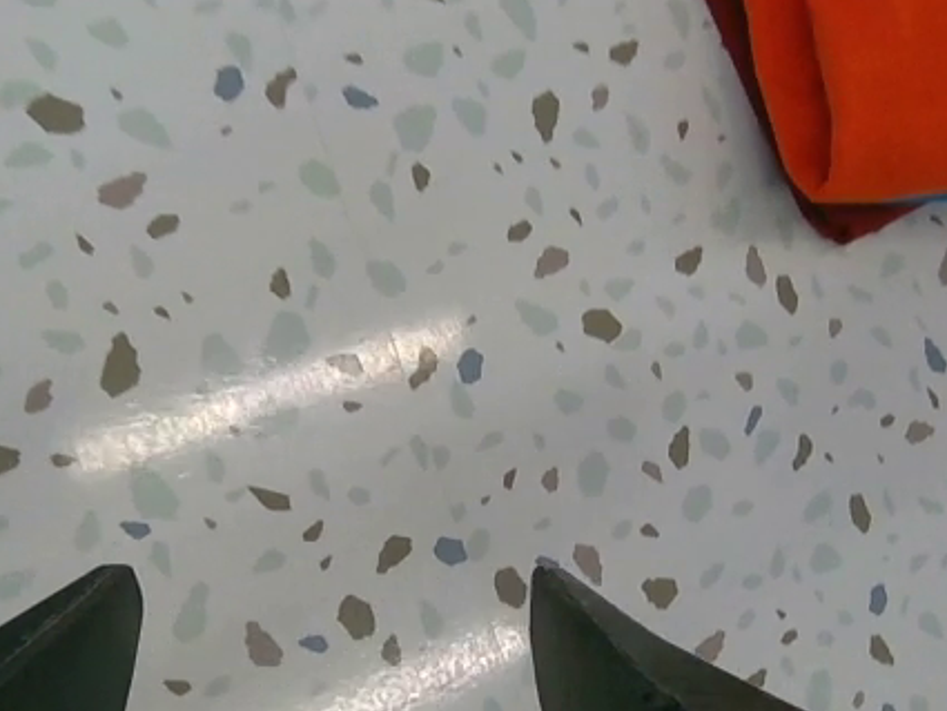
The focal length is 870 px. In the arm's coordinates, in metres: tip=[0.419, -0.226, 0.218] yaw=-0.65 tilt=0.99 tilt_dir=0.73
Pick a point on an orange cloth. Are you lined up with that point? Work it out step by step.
Orange cloth: at (912, 23)
Spot straight below the gripper: (206, 561)
Offset right in the picture ≈ 0.296 m
Offset up in the picture ≈ 0.238 m
Picture right, in the arm's axes = (cos(yaw), sin(yaw)) = (cos(-0.65), sin(-0.65)) = (0.796, -0.605)
Picture up, in the arm's axes = (-sin(yaw), cos(yaw)) = (0.605, 0.796)
Move = offset right * picture right + offset up * picture up = 0.296 * (0.796, -0.605) + 0.238 * (0.605, 0.796) = (0.380, 0.010) m
Goal = tip + move = (0.419, -0.226) + (0.380, 0.010) = (0.799, -0.216) m
Distance to move = sqrt(0.380^2 + 0.010^2) = 0.380 m
Lined up (within 0.02 m)? 0.380 >= 0.02, so no
